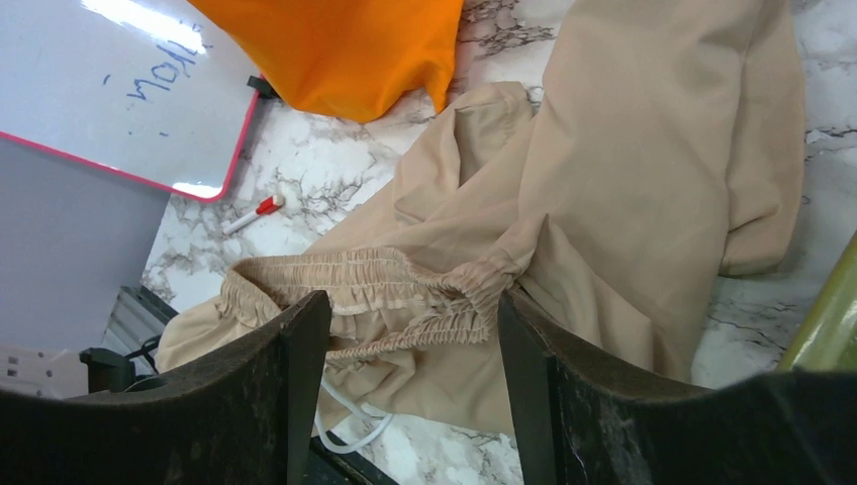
- Is the tan shorts at (x=606, y=202) less than 0.1 metres away from the gripper tips or not?
- no
